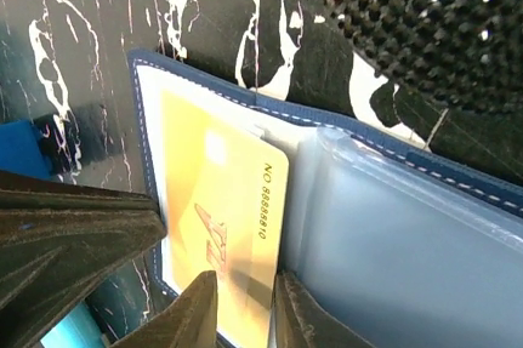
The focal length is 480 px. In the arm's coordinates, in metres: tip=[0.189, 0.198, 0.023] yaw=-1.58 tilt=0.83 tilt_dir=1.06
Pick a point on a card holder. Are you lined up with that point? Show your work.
Card holder: at (286, 123)
Where the gripper would land if lowered vertically: (250, 279)
Offset right in the image: about 0.013 m
Offset up in the image: about 0.053 m
Image right, in the arm's axes = (cos(yaw), sin(yaw)) = (cos(-1.58), sin(-1.58)) = (-0.009, -1.000)
Image up, in the arm's axes = (-sin(yaw), cos(yaw)) = (1.000, -0.009)
Move = offset right * image right + offset up * image up = 0.013 * (-0.009, -1.000) + 0.053 * (1.000, -0.009) = (0.053, -0.013) m
Goal = tip + move = (0.189, 0.198) + (0.053, -0.013) = (0.242, 0.185) m
Distance to move = sqrt(0.053^2 + (-0.013)^2) = 0.055 m
Lined up (within 0.02 m)? 0.055 >= 0.02, so no
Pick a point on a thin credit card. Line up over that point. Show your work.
Thin credit card: at (227, 178)
Where the gripper would land if lowered vertically: (250, 279)
Offset right in the image: about -0.007 m
Offset up in the image: about 0.033 m
Image right, in the arm's axes = (cos(yaw), sin(yaw)) = (cos(-1.58), sin(-1.58)) = (-0.009, -1.000)
Image up, in the arm's axes = (-sin(yaw), cos(yaw)) = (1.000, -0.009)
Move = offset right * image right + offset up * image up = -0.007 * (-0.009, -1.000) + 0.033 * (1.000, -0.009) = (0.033, 0.007) m
Goal = tip + move = (0.189, 0.198) + (0.033, 0.007) = (0.222, 0.205) m
Distance to move = sqrt(0.033^2 + 0.007^2) = 0.034 m
Lined up before the move (within 0.02 m)? 0.034 >= 0.02, so no
